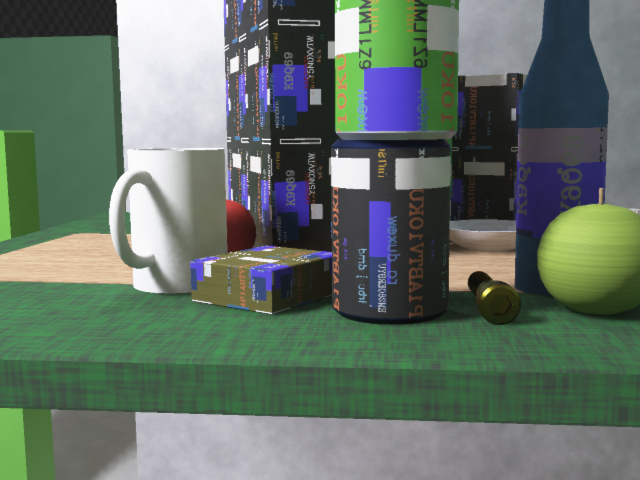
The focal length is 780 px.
Along the viewing direction, how far away is the can at column 390, row 230? Estimated at 455mm.
So how far is the bowl at column 484, row 238 from the mug at column 170, row 214? Just about 303mm.
Check whether the distance from the camera to the bolt at column 494, row 298 exceeds 800mm. Answer yes or no. No
Which one's nearer, the bowl at column 484, row 238 or the spot at column 193, row 437? the bowl at column 484, row 238
What's the distance to the mug at column 170, row 214 from the camera position? Close to 553mm.
Checking: how far is the spot at column 53, row 276 from my camera right now? Its depth is about 632mm.
